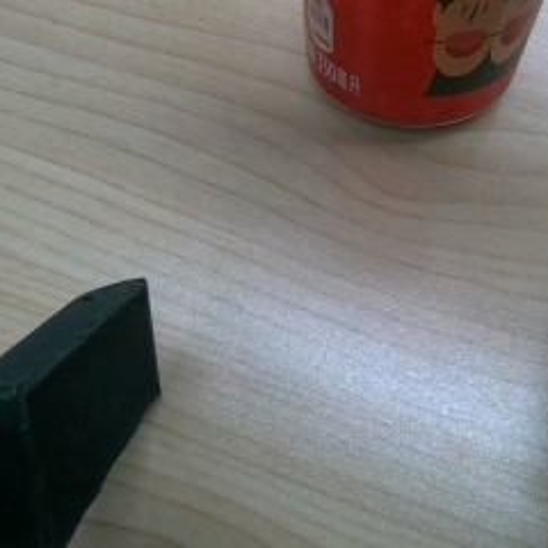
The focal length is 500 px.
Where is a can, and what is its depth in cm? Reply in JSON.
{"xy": [414, 60], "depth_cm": 10.8}
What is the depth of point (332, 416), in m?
0.097
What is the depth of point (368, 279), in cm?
11.0
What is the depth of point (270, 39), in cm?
14.6
